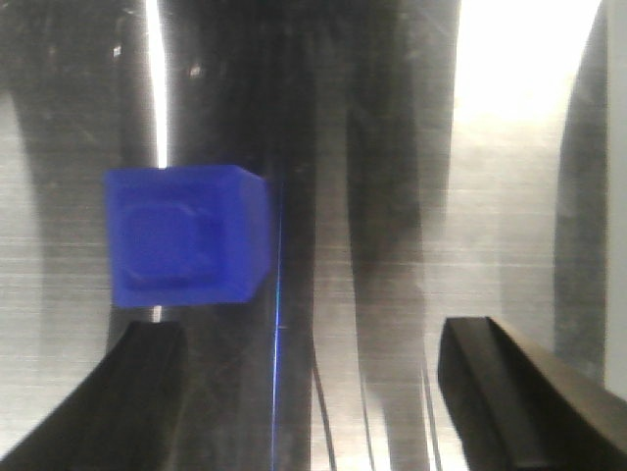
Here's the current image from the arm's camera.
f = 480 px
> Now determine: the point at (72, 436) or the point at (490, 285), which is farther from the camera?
the point at (490, 285)
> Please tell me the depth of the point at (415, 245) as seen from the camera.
9.1 inches
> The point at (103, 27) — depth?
9.1 inches
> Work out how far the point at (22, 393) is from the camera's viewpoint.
9.0 inches
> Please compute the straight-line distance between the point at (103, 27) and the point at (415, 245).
7.1 inches
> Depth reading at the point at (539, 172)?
9.1 inches
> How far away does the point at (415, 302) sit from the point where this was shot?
9.1 inches
